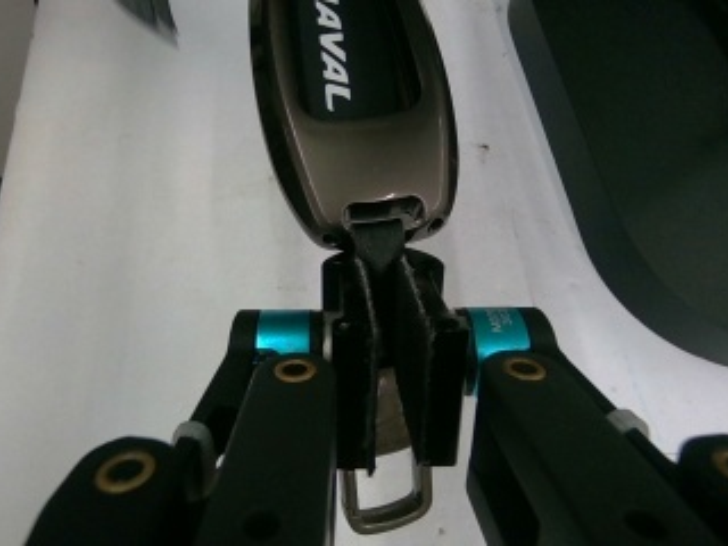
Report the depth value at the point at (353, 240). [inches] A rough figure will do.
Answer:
3
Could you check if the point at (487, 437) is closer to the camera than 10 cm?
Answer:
Yes
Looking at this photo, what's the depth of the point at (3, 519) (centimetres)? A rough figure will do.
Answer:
18
